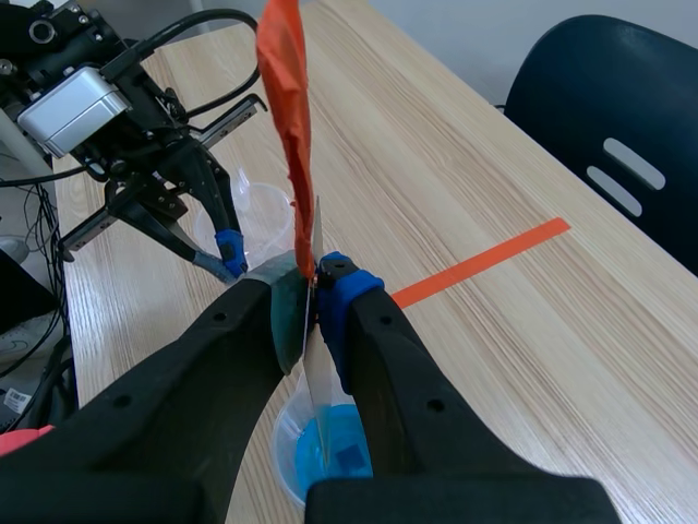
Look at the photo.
Compute the depth of point (508, 310) in camera coordinates. Measure in centimeters. A rough figure will do.
42 centimeters
Is point (593, 142) more in the foreground than point (231, 334)? Yes or no?
no
What is the depth value of point (656, 27), in centimeters? A rough figure will do.
78 centimeters
Give me the range from the camera to point (37, 227). Measure in centimeters. A rough figure will do.
121 centimeters
